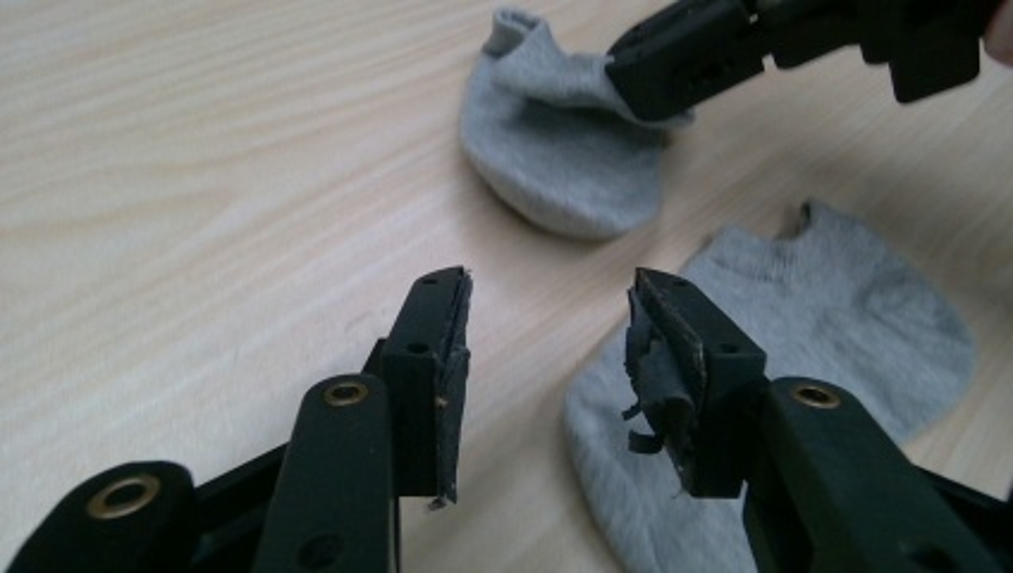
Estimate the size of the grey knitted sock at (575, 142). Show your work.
Real size ≈ 7.9 cm
Opposite edges: (469, 82), (658, 190)
Size in pixels = √((658 − 469)² + (190 − 82)²) = 218 px
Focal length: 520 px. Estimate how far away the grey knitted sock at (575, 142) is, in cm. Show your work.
Depth = focal length × real size / size in pixels = 520 × 7.9 / 218 = 18.8 cm
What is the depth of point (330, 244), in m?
0.16
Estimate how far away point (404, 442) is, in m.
0.07
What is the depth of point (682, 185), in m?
0.20
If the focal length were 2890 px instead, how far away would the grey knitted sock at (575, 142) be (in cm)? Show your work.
Depth = focal length × real size / size in pixels = 2890 × 7.9 / 218 = 104.7 cm
